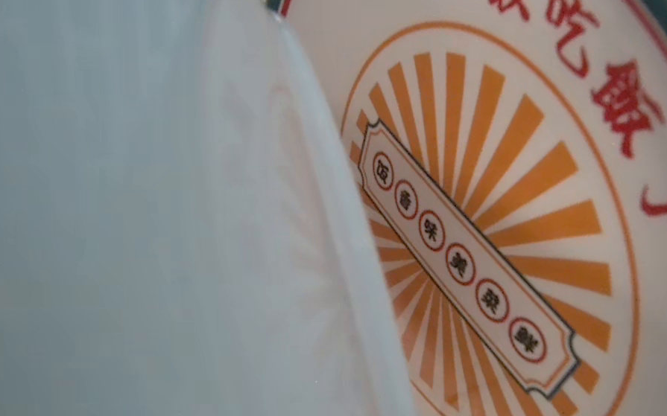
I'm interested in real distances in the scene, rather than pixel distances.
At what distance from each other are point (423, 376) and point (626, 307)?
6.7 centimetres

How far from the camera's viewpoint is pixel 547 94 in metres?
0.09

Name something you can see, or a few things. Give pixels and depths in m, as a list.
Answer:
- sunburst plate (514, 240): 0.109 m

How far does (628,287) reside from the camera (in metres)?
0.09

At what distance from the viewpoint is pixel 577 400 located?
0.344 feet

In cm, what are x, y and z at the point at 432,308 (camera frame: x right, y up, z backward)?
(2.8, -2.6, -13.6)

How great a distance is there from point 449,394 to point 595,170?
75mm

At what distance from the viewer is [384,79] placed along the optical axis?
5.03 inches

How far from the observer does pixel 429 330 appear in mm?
138

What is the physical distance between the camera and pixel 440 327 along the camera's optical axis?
0.13 meters

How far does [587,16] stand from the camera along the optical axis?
3.24 inches

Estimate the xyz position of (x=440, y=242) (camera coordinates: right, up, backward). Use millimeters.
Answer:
(29, -9, -128)

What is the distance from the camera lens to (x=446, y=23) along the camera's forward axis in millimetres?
109

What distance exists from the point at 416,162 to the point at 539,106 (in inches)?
1.48
